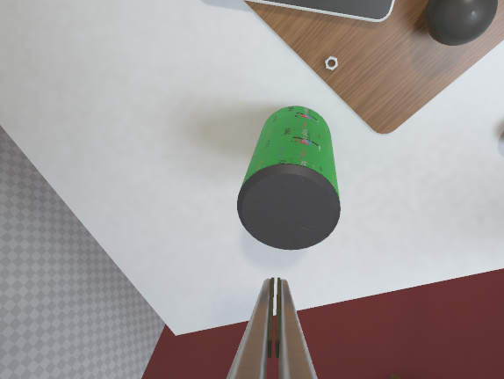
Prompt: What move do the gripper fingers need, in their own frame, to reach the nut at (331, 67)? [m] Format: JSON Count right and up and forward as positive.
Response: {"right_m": 0.041, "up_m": 0.035, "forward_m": 0.202}

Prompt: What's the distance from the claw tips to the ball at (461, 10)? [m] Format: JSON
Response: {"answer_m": 0.210}

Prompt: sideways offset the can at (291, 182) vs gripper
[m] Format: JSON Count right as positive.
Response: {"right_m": 0.007}

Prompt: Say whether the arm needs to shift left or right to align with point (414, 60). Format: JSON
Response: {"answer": "right"}

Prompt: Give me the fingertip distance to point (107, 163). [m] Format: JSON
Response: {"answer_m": 0.300}

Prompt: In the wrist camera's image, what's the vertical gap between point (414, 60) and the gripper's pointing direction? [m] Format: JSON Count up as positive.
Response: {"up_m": 0.041}

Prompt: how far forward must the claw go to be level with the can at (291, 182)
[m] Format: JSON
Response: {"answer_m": 0.091}

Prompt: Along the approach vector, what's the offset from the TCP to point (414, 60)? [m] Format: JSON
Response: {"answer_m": 0.202}

